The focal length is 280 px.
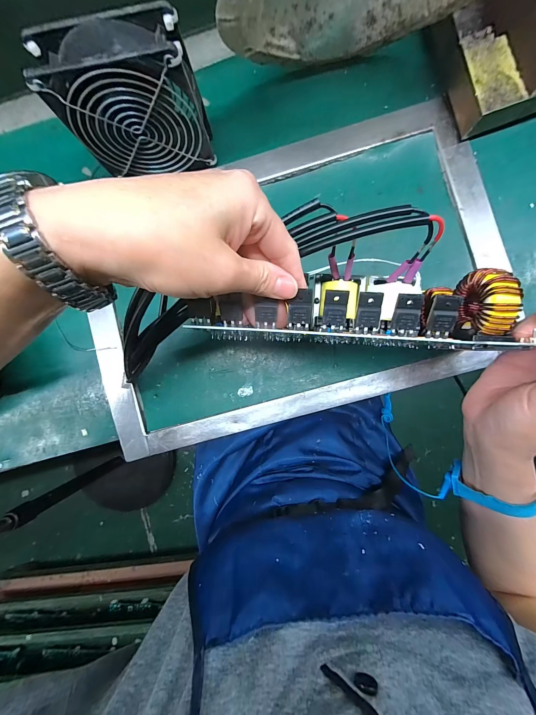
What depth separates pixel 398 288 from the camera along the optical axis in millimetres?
230

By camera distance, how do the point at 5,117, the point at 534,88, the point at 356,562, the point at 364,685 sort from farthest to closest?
the point at 5,117
the point at 534,88
the point at 356,562
the point at 364,685

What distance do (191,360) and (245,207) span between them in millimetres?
214

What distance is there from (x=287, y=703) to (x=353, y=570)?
0.079 meters

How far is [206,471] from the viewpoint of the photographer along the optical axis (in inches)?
15.69

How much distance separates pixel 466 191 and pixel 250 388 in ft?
1.039

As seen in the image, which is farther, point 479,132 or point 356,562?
point 479,132

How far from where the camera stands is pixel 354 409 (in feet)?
1.486

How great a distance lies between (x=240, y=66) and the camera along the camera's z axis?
1.058 feet

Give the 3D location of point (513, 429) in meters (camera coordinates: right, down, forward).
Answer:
(0.175, 0.052, 0.197)

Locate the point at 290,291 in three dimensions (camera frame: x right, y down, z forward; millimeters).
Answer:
(14, -41, 172)

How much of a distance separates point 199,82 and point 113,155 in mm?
148

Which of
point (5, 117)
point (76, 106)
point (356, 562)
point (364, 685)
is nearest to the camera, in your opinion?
point (364, 685)

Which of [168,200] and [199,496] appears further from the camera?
[199,496]

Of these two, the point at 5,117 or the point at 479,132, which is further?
the point at 5,117

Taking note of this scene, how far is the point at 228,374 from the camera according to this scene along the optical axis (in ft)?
1.036

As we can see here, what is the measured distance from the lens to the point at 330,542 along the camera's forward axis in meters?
0.223

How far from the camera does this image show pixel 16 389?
0.329 metres

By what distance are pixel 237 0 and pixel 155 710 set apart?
44.1 cm

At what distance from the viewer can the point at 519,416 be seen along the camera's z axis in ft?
0.628

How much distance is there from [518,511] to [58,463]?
1.418 m

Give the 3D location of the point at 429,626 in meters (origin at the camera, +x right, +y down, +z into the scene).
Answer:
(0.103, 0.170, 0.175)

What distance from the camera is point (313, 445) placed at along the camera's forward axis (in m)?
0.387
